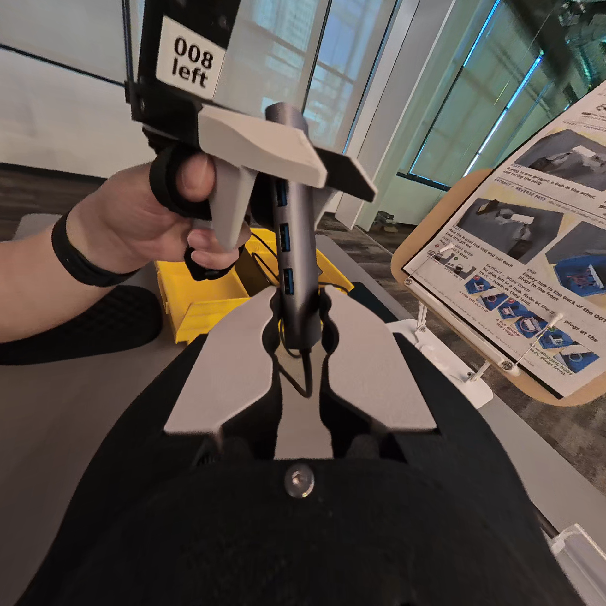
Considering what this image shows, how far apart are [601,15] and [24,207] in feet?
17.50

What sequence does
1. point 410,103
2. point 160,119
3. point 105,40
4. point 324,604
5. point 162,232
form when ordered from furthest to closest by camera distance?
point 410,103
point 105,40
point 162,232
point 160,119
point 324,604

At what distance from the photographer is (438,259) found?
44.9cm

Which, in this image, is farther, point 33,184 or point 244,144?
point 33,184

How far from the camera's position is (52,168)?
2.03 meters

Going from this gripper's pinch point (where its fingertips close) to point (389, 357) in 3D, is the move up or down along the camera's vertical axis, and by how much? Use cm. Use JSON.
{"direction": "down", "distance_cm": 2.5}

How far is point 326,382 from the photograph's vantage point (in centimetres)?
7.5

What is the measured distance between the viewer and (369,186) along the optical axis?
0.393ft

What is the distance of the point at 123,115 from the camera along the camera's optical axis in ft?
6.69

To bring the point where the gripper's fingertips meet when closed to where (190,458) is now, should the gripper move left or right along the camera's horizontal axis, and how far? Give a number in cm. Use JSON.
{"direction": "left", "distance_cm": 2.4}

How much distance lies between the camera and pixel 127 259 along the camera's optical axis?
8.02 inches

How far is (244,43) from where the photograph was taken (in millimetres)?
2171

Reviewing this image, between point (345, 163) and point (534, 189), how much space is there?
0.42m

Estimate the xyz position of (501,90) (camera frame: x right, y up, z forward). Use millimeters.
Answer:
(3013, 3233, 3861)

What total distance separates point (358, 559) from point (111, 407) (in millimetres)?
339

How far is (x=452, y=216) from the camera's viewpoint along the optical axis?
44.7 cm

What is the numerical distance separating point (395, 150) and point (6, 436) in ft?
12.73

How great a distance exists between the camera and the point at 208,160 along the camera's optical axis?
11.6 cm

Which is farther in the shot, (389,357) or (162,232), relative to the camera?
(162,232)

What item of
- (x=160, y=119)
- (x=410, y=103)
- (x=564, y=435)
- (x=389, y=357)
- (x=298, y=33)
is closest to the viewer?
(x=389, y=357)

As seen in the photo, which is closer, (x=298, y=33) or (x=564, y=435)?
(x=564, y=435)

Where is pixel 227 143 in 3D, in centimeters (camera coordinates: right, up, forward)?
(-2.9, 6.0, 9.7)

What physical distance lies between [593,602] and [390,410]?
371mm

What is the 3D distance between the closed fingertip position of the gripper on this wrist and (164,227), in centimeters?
10.5

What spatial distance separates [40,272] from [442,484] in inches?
12.14

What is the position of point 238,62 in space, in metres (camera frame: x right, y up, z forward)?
(-0.564, 2.109, 2.234)

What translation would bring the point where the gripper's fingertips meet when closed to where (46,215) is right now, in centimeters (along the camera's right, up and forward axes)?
(-50.6, 16.7, 35.8)
